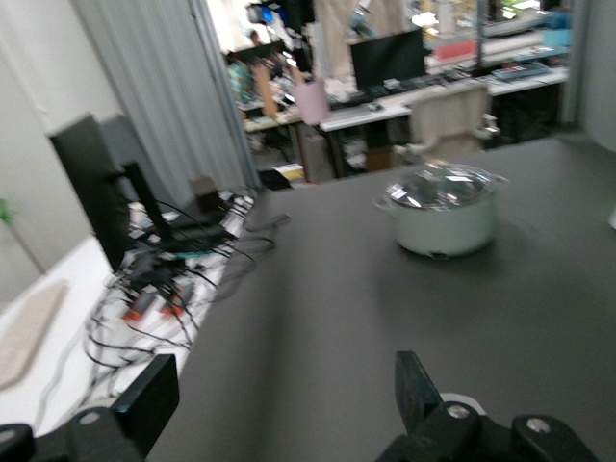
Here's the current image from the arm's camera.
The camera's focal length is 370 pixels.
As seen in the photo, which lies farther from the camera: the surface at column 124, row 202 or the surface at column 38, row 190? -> surface at column 38, row 190
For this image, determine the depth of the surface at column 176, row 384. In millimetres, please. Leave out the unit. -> 153
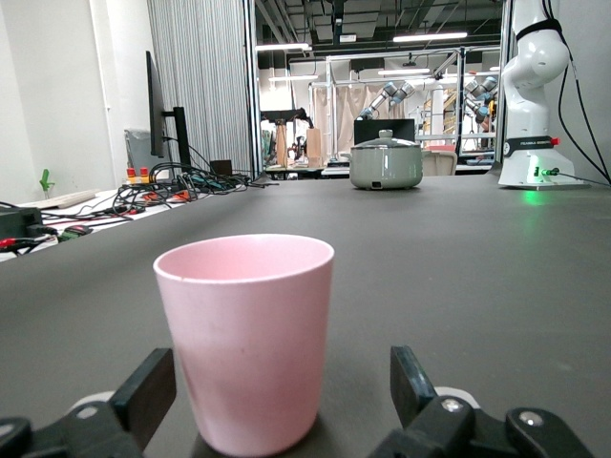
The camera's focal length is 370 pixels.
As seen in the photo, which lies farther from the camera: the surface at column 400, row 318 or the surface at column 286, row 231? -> surface at column 286, row 231
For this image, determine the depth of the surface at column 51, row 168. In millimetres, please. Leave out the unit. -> 2643
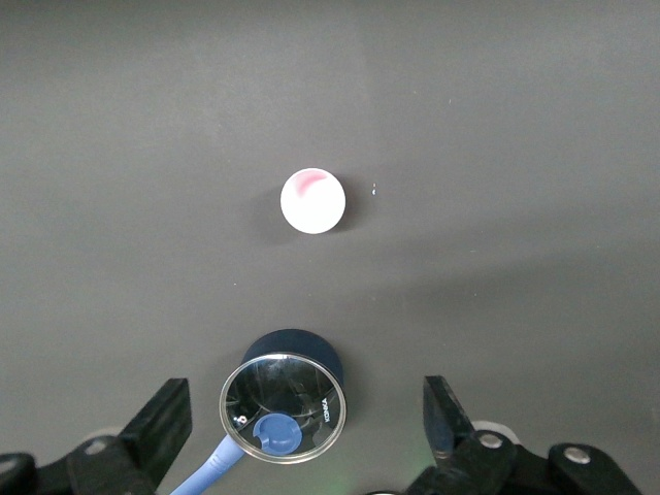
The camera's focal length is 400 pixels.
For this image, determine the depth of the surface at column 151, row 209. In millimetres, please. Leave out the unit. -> 556
